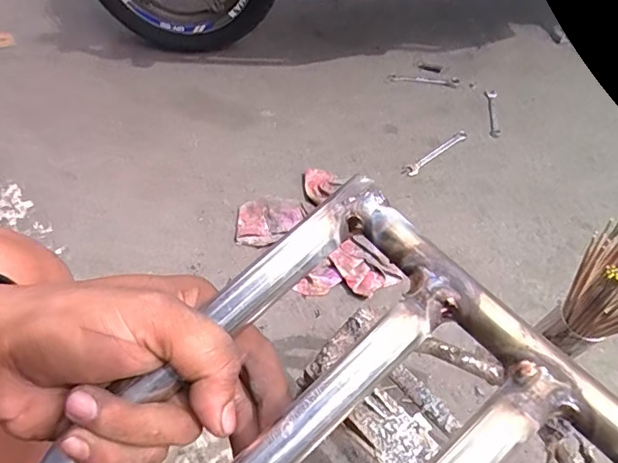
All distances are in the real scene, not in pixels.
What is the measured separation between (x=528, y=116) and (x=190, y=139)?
2.742ft

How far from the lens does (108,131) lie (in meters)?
1.087

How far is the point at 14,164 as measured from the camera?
0.993m

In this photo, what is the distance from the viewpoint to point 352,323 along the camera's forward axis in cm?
56.2

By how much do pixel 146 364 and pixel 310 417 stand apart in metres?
0.070

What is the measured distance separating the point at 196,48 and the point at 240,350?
1.174 meters

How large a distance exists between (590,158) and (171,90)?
102.7cm

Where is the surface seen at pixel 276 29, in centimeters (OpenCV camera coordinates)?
(-8.5, -52.8, 125.5)

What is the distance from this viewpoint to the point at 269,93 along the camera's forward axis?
47.23 inches

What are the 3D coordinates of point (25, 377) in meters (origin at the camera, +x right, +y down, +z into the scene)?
(-0.116, 0.060, 0.197)

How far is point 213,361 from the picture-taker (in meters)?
0.197

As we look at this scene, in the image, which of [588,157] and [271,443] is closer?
[271,443]

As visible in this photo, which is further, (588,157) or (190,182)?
(588,157)

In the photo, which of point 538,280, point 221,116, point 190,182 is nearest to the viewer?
point 538,280

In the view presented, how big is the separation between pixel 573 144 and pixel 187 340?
122.0 centimetres

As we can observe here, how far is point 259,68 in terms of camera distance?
4.114ft

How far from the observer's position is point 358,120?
115.9 cm

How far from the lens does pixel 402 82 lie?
1253 mm

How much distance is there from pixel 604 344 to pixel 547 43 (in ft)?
3.132

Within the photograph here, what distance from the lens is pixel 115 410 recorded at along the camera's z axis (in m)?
0.196

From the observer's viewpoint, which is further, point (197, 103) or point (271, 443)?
point (197, 103)

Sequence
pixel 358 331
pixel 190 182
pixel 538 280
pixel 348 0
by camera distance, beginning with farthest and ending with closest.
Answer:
pixel 348 0
pixel 190 182
pixel 538 280
pixel 358 331

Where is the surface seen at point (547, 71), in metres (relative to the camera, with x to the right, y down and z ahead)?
(0.663, -0.445, 1.338)
